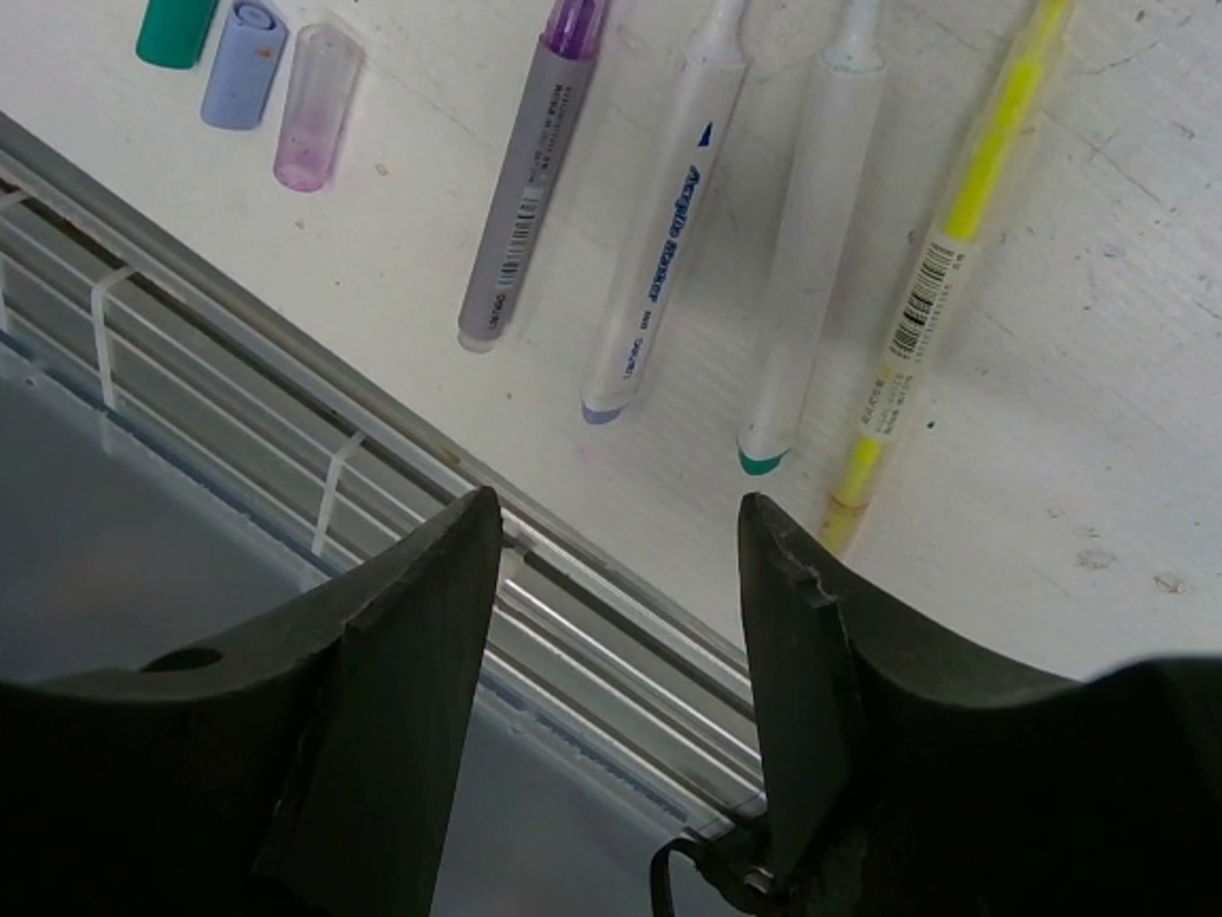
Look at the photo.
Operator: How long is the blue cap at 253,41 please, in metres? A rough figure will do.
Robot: Roughly 0.03 metres
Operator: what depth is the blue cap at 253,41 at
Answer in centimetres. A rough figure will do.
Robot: Roughly 19 centimetres
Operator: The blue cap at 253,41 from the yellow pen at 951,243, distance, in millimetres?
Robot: Roughly 159 millimetres
